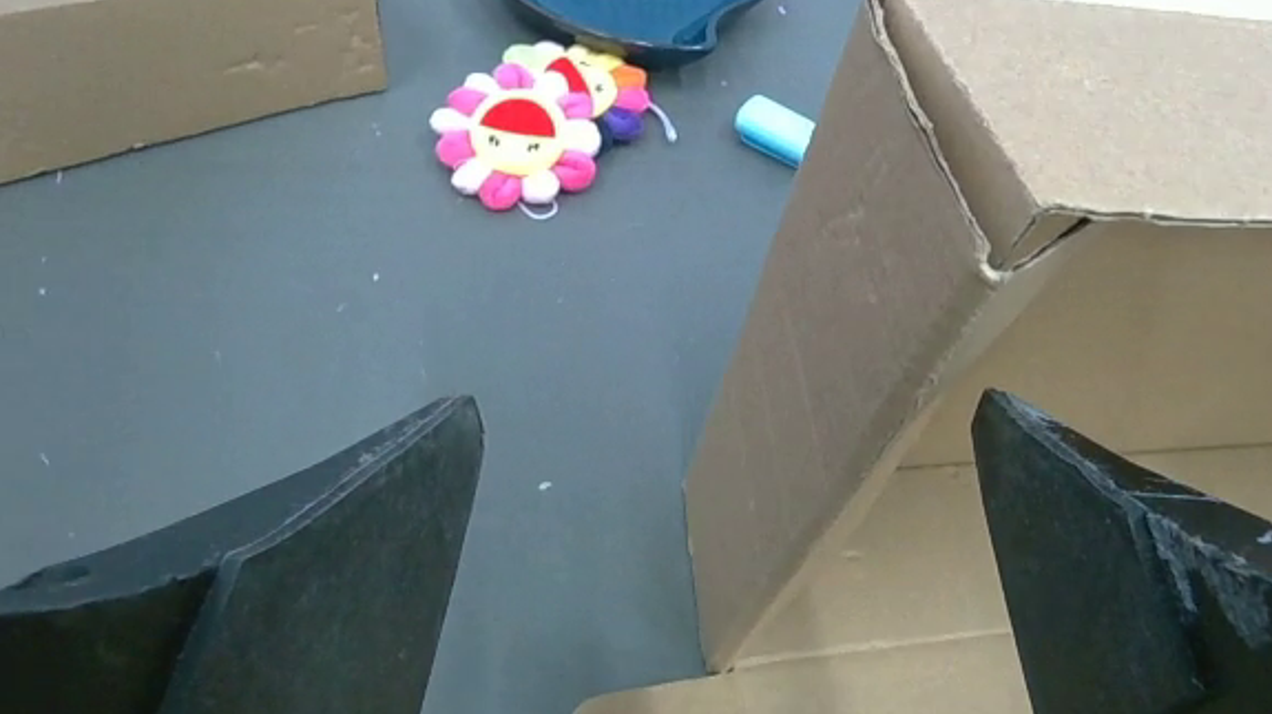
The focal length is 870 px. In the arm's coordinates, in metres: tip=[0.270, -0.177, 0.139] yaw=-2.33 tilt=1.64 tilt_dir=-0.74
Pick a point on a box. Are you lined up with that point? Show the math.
Box: pixel (998, 213)
Where the gripper would land if lowered straight down: (632, 685)
Error right in the image: about 0.028 m
Error up in the image: about 0.000 m
Image right, in the arm's axes = (cos(yaw), sin(yaw)) = (cos(-2.33), sin(-2.33)) = (-0.688, -0.725)
Image up, in the arm's axes = (-sin(yaw), cos(yaw)) = (0.725, -0.688)
Move = error right * image right + error up * image up = 0.028 * (-0.688, -0.725) + 0.000 * (0.725, -0.688) = (-0.019, -0.020) m
Goal = tip + move = (0.270, -0.177) + (-0.019, -0.020) = (0.251, -0.197) m
Distance to move = sqrt((-0.019)^2 + (-0.020)^2) = 0.028 m
Lined up (within 0.02 m)? 0.028 >= 0.02, so no
